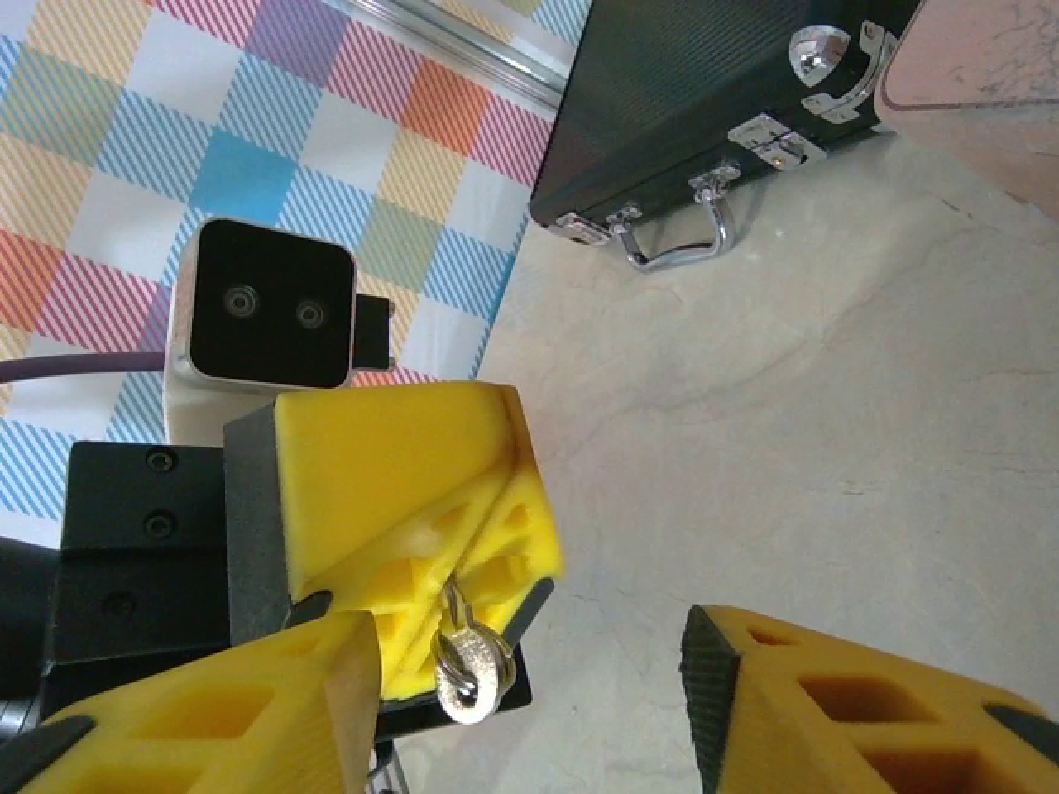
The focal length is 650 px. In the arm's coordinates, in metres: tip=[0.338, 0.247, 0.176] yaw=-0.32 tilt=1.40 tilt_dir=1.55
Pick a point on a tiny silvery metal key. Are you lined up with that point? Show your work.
Tiny silvery metal key: pixel (472, 654)
Going straight down, the gripper lands: right of the image
Gap right in the image ≈ -0.010 m
Gap up in the image ≈ 0.002 m
Image right, in the arm's axes = (cos(yaw), sin(yaw)) = (cos(-0.32), sin(-0.32)) = (0.949, -0.315)
Image up, in the arm's axes = (-sin(yaw), cos(yaw)) = (0.315, 0.949)
Move = gap right · image right + gap up · image up = -0.010 · (0.949, -0.315) + 0.002 · (0.315, 0.949) = (-0.009, 0.005) m
Target = tip + move = (0.338, 0.247) + (-0.009, 0.005) = (0.329, 0.252) m
Length of the move = √((-0.009)² + 0.005²) = 0.010 m
Lined up (within 0.02 m)? 0.010 < 0.02, so yes
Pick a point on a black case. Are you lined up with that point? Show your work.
Black case: pixel (670, 73)
Going straight down, the gripper lands: right of the image
Gap right in the image ≈ 0.007 m (measured in the arm's xy plane; from this camera angle, the point appears left of the landing spot)
Gap up in the image ≈ 0.327 m
Image right, in the arm's axes = (cos(yaw), sin(yaw)) = (cos(-0.32), sin(-0.32)) = (0.949, -0.315)
Image up, in the arm's axes = (-sin(yaw), cos(yaw)) = (0.315, 0.949)
Move = gap right · image right + gap up · image up = 0.007 · (0.949, -0.315) + 0.327 · (0.315, 0.949) = (0.110, 0.308) m
Target = tip + move = (0.338, 0.247) + (0.110, 0.308) = (0.448, 0.555) m
Length of the move = √(0.110² + 0.308²) = 0.327 m
Lined up (within 0.02 m)? 0.327 ≥ 0.02, so no
